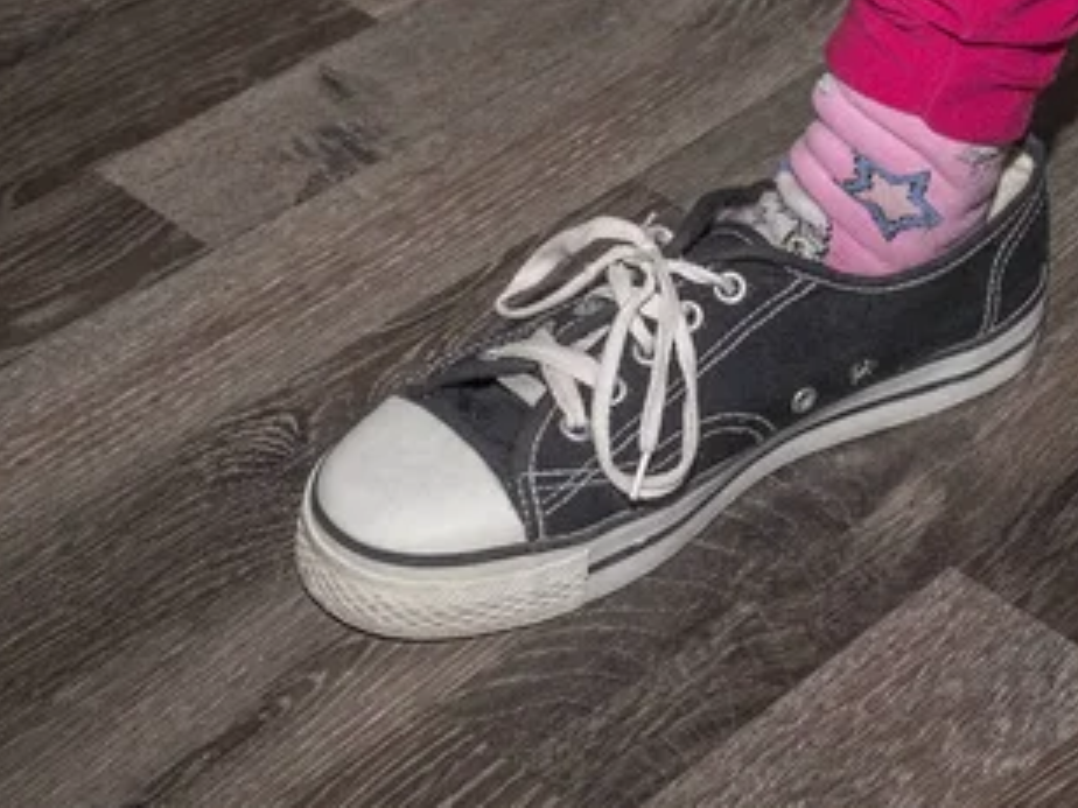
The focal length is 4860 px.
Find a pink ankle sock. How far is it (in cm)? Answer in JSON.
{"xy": [883, 183], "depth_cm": 131.7}
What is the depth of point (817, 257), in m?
1.332
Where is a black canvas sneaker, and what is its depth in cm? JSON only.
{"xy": [649, 404], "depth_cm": 129.2}
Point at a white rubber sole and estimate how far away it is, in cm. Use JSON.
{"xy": [638, 536], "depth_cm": 129.5}
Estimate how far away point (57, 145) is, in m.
1.479
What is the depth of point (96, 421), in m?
1.358
